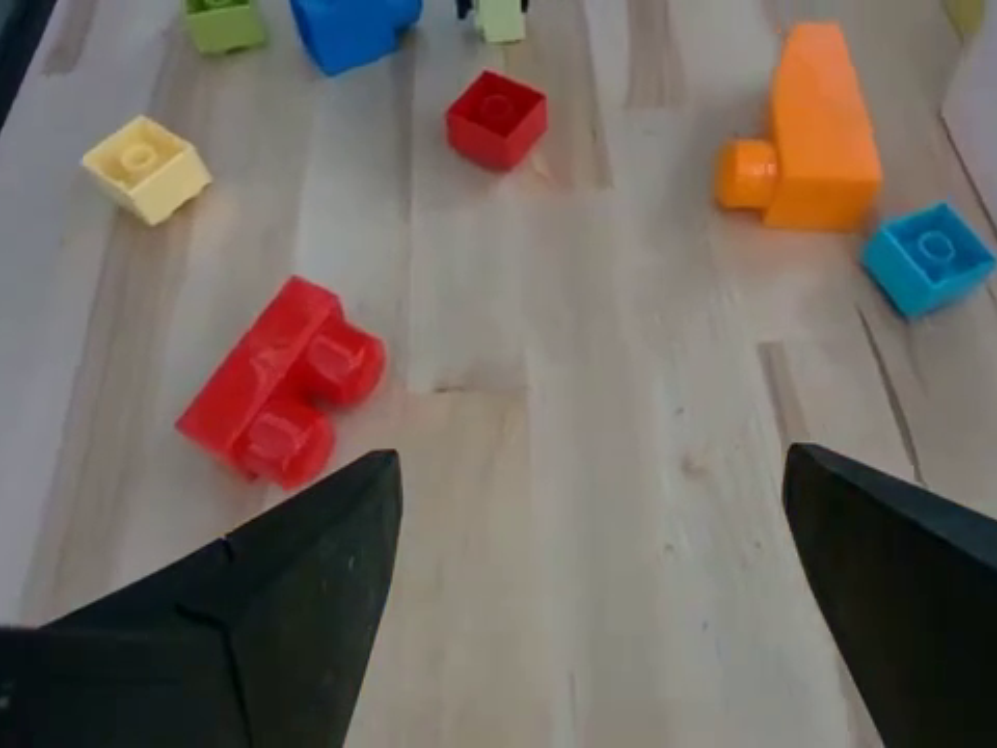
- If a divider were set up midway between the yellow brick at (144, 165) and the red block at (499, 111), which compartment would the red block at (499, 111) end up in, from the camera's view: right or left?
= right
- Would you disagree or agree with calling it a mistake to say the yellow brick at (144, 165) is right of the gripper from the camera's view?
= agree
